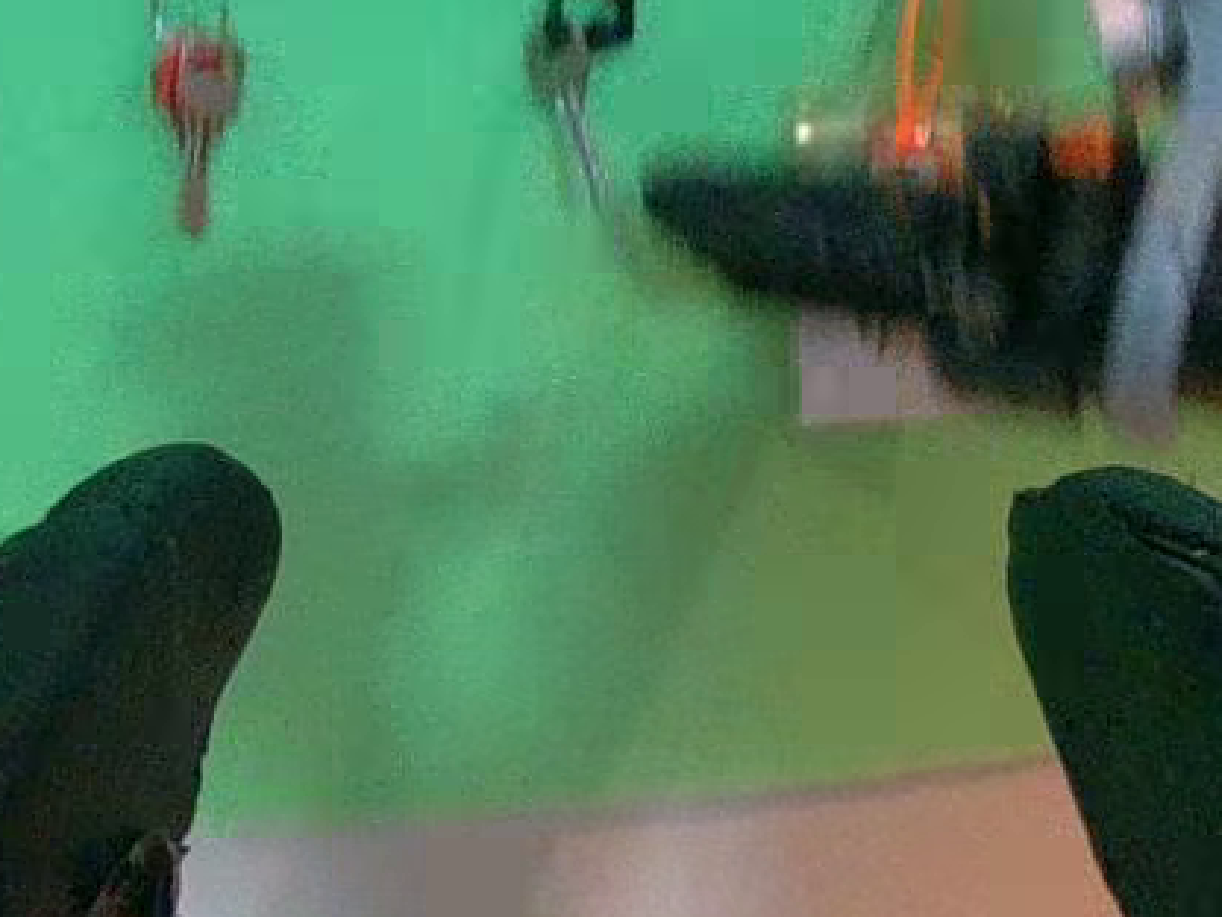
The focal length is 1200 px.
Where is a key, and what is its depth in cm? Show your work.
Location: (198, 69)
Endpoints: (186, 229), (202, 33)
Span in the image = sqrt((202 - 186)^2 + (229 - 33)^2) = 197 px
Real span: about 4.7 cm
Depth = focal length * real span / span in the image = 1200 * 4.7 / 197 = 28.6 cm
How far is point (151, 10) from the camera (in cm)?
26.5
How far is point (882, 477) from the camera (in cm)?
37.3
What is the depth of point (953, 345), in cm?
25.8
